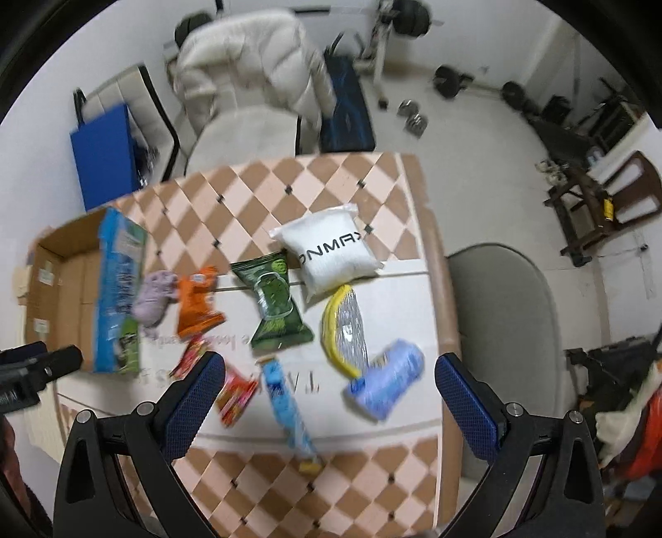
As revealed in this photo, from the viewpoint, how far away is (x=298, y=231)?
0.319 meters

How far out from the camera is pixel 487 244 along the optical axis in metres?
0.306

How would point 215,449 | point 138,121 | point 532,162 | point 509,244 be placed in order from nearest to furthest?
point 215,449 → point 138,121 → point 509,244 → point 532,162

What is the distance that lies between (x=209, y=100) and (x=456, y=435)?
1.232 meters

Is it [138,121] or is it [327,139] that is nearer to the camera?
[138,121]

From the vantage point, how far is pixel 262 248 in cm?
36.6

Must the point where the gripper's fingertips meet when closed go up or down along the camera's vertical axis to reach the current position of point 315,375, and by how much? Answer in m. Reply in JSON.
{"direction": "down", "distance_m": 0.089}

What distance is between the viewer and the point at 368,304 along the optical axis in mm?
346

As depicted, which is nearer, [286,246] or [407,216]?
[286,246]

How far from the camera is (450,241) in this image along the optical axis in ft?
3.729

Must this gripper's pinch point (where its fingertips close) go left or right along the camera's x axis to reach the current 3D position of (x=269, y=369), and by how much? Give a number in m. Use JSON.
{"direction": "left", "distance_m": 0.078}

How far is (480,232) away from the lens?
1.152 m

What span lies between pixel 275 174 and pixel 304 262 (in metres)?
0.191

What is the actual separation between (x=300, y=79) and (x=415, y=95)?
123.6cm

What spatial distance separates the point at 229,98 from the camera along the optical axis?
2.518ft

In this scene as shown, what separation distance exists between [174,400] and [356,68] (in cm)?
207.8

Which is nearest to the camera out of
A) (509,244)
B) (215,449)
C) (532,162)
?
(215,449)

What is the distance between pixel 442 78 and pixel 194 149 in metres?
1.808

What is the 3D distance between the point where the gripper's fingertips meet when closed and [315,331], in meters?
0.212

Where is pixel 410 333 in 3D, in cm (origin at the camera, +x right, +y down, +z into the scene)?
(11.1, 7.3, 33.5)

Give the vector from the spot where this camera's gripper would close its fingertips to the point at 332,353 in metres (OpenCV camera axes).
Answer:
(0.002, 0.053, 0.176)

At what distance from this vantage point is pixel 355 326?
0.308 m

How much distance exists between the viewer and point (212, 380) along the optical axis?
4.05 inches

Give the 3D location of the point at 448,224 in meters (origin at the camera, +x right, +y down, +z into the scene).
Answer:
(0.597, -0.280, 1.159)

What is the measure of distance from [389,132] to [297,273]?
53.66 inches

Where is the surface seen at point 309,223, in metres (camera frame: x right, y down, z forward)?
(-0.026, -0.074, 0.323)

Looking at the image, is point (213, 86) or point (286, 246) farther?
point (213, 86)
